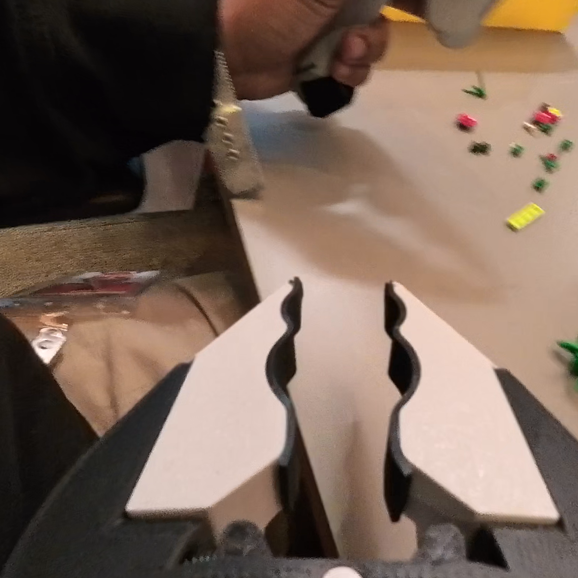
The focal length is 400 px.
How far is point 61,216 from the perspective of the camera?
0.25 metres

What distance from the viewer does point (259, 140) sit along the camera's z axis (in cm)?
26.8

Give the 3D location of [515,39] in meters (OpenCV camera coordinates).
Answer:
(0.238, -0.254, 0.397)

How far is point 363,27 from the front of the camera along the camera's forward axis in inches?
8.66

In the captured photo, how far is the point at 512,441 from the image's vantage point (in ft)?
0.22

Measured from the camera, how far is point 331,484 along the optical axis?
0.15m

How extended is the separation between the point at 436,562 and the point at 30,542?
2.36 inches

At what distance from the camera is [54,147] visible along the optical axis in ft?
0.76

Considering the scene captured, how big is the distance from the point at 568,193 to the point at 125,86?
0.29 metres

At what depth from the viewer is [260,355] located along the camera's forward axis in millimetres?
97

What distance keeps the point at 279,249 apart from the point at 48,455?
0.13 meters

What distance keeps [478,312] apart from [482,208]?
0.09 m

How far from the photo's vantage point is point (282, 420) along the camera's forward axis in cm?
7.8

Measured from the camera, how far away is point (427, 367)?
87mm

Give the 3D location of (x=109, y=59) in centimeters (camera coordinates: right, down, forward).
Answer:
(-8.0, -10.6, 21.0)

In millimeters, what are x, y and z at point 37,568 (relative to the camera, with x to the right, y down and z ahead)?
(-35, 40, 59)
